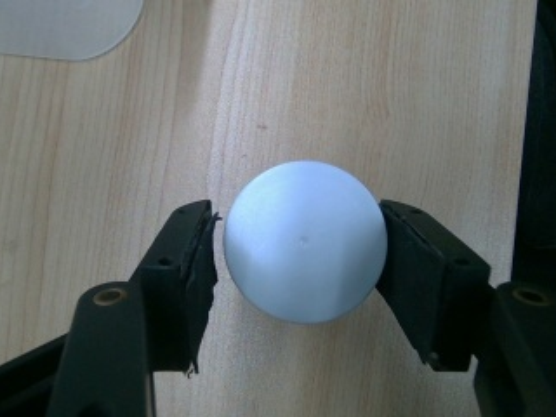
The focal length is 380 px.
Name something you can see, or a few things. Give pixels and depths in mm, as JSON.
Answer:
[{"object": "ball", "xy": [304, 240], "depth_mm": 88}]

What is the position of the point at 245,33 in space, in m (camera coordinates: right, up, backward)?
(-0.013, 0.071, -0.152)

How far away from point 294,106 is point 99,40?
8.7 centimetres

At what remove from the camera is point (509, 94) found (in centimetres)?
14.7

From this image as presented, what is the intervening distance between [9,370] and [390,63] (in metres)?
0.151

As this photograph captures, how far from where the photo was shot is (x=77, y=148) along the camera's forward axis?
0.153 m

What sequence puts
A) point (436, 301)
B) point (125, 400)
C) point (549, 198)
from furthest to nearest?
point (549, 198) > point (436, 301) > point (125, 400)

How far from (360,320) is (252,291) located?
0.071 meters

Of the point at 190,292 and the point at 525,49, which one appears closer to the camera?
the point at 190,292

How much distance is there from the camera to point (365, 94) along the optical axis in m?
0.149

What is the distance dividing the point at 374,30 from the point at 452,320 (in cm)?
11.9

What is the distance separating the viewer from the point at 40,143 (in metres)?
0.154

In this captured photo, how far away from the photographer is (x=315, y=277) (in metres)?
0.088

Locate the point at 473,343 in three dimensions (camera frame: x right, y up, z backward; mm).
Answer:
(38, -26, -75)

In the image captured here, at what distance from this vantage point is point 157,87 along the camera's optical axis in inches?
6.01

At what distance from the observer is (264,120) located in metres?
0.150

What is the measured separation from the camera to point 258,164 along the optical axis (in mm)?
149

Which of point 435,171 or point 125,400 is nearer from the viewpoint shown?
point 125,400
